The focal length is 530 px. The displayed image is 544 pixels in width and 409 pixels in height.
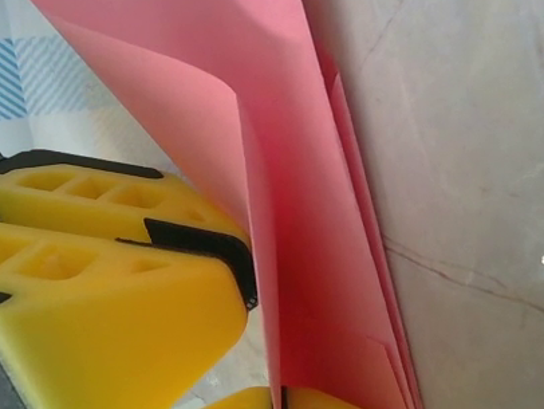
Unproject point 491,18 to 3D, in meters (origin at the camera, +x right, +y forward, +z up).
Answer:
(0.021, 0.051, 0.018)

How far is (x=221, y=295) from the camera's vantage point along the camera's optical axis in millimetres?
91

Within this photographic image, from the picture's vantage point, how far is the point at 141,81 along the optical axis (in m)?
0.103

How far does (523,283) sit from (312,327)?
42mm

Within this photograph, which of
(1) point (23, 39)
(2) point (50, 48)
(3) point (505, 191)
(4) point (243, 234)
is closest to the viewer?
(3) point (505, 191)

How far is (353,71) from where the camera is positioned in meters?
0.071

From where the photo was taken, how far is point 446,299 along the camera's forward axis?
6.4 cm

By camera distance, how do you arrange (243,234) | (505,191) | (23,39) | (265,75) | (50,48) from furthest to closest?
(23,39), (50,48), (243,234), (265,75), (505,191)

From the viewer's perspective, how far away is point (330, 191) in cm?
7.7

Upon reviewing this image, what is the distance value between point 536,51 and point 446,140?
0.55 inches

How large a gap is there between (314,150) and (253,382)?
0.244 ft

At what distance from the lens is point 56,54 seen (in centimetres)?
29.7

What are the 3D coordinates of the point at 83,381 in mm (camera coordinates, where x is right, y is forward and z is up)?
(-29, 80, -27)

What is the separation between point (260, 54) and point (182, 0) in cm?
2.5

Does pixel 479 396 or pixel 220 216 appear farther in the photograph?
pixel 220 216

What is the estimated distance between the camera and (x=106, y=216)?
10.7 cm

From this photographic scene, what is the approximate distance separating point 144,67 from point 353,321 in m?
0.061

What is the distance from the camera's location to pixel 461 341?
0.207 ft

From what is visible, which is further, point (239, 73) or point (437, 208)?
point (239, 73)

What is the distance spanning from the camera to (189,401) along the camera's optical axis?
7.38 inches

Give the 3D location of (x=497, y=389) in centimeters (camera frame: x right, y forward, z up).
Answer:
(2.6, 6.0, -2.1)
